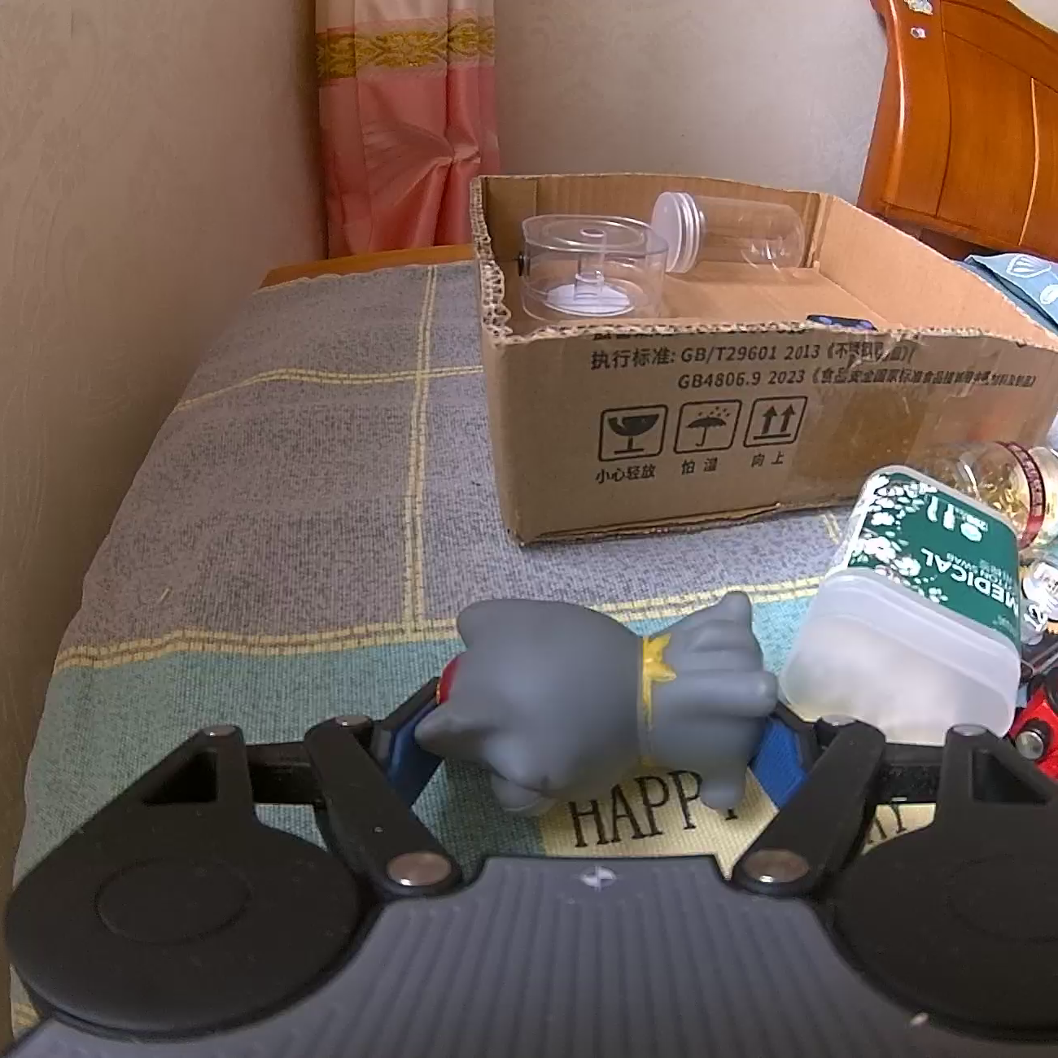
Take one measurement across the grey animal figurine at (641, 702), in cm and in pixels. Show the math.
Physical size: about 6.6 cm
Edges: (435, 707), (776, 700)
Size in pixels = sqrt((776 - 435)^2 + (707 - 700)^2) = 341 px
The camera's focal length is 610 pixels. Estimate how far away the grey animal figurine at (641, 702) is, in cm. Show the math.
Distance = focal length * physical size / size in pixels = 610 * 6.6 / 341 = 11.8 cm
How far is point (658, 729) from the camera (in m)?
0.12
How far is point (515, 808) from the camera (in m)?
0.12
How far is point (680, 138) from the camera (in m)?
0.90
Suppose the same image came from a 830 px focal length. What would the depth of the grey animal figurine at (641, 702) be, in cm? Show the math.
Distance = focal length * physical size / size in pixels = 830 * 6.6 / 341 = 16.1 cm
